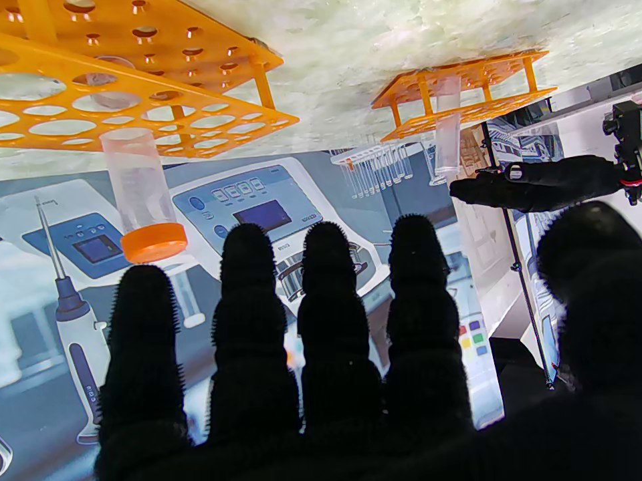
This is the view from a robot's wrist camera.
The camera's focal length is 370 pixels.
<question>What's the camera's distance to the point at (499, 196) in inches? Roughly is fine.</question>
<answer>17</answer>
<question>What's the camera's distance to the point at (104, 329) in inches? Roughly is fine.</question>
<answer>22</answer>
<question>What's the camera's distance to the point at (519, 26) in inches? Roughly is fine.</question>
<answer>14</answer>
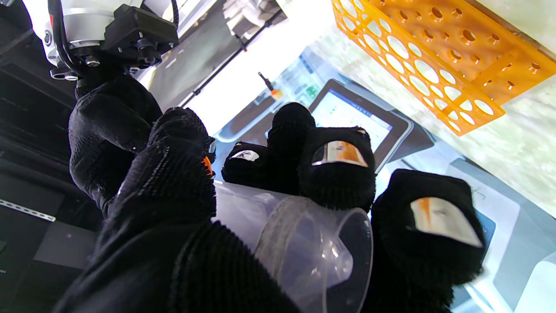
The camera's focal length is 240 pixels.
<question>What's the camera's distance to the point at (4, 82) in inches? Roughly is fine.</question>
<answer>87</answer>
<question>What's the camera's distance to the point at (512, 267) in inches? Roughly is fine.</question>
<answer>17</answer>
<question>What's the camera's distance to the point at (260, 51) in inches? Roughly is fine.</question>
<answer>56</answer>
